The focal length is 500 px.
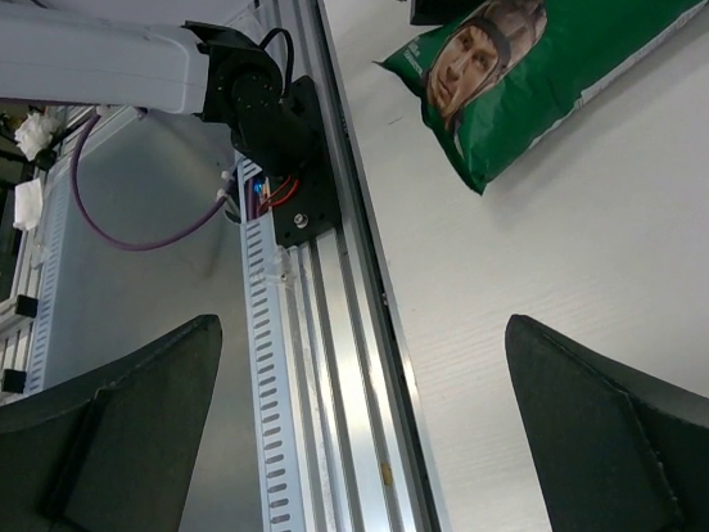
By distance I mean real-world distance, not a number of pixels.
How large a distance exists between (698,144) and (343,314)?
28.2 cm

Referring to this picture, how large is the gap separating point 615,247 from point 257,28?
1.759 feet

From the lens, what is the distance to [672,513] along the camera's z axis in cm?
6.7

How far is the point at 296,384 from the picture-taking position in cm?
42.3

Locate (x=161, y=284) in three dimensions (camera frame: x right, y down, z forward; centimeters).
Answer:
(-21.8, 2.1, 57.2)

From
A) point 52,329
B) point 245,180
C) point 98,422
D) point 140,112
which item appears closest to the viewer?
point 98,422

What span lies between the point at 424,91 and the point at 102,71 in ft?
0.768

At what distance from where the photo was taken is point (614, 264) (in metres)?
0.321

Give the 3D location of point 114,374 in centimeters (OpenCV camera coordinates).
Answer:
(-4.7, 2.1, 9.9)

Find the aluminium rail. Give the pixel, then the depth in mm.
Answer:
[337, 369], 408 mm

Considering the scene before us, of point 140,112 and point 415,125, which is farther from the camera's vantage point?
point 140,112

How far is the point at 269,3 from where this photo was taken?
662 millimetres

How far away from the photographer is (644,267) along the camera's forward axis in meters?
0.311

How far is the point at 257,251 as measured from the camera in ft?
1.652

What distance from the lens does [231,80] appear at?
1.301ft

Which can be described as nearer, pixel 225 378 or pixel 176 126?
pixel 225 378

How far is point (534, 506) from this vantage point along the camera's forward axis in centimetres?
29.9

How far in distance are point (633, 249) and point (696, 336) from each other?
0.209 feet
